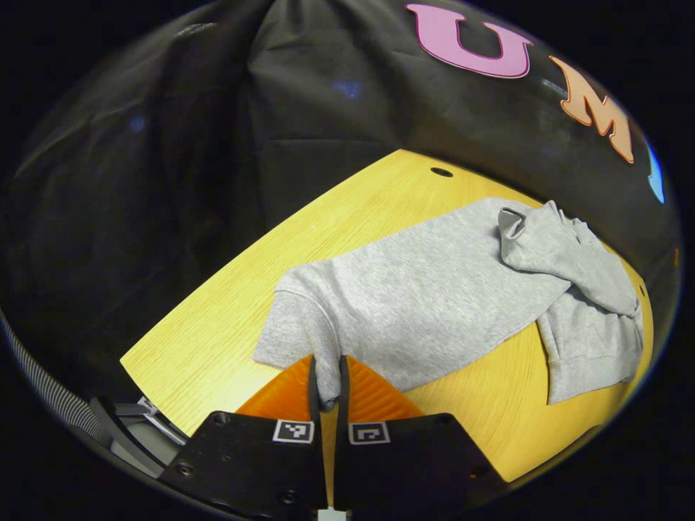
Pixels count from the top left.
Question: How do the point at (475,271) and the table at pixel (211,325) compare, which is closer to the camera?
Answer: the table at pixel (211,325)

Question: How much farther than the point at (313,412) is the point at (208,108) from the camera? A rough figure will do.
Answer: 24cm

Question: Please tell me whether the point at (320,231) or the point at (188,353) is farther from the camera.
Answer: the point at (320,231)

Question: depth from camera for the point at (180,181)
A rough figure will do.
Answer: 34cm

Question: I need to know: is the point at (273,300) over 32cm from the camera? Write 1 for yes and 0 for no.
Answer: 0

